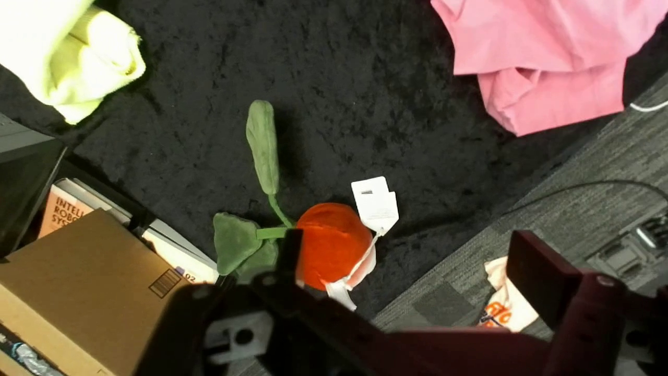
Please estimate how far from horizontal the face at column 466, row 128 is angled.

0 degrees.

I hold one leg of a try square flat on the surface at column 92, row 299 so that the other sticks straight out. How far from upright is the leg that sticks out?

89 degrees.

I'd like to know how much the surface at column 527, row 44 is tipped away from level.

22 degrees.

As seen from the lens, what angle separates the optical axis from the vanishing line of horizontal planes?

67 degrees.

